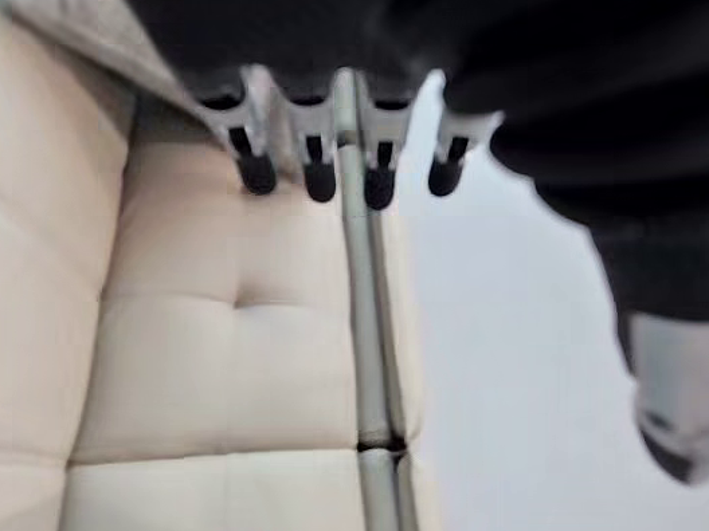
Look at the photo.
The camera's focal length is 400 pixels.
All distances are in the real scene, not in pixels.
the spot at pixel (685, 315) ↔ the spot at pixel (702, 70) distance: 9.4 cm
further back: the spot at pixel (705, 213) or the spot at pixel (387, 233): The spot at pixel (387, 233)
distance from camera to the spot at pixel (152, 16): 6.9 cm
